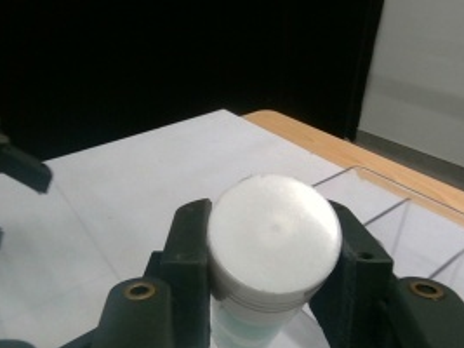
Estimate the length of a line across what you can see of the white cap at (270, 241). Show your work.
Actual size ≈ 2.8 cm
Edges: (210, 221), (335, 263)
Size in the image = sqrt((335 - 210)^2 + (263 - 221)^2) = 132 px
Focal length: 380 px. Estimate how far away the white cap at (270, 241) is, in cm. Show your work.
Depth = focal length * actual size / size in the image = 380 * 2.8 / 132 = 8.1 cm
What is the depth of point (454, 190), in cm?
45.2
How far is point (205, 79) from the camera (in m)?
1.09
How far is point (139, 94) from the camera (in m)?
0.98
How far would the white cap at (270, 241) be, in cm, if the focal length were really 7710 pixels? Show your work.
Depth = focal length * actual size / size in the image = 7710 * 2.8 / 132 = 163.5 cm
